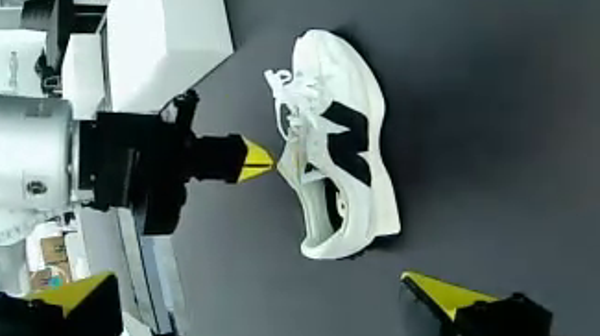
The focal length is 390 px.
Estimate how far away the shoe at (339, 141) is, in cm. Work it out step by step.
Actual size ~ 11.5 cm
Edges: (284, 149), (378, 137)
Size in the image = sqrt((378 - 284)**2 + (149 - 137)**2) = 95 px
Distance = focal length * actual size / size in the image = 390 * 11.5 / 95 = 47.2 cm
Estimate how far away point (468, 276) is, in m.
0.375
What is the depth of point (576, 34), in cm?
26.3
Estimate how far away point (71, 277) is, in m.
3.991
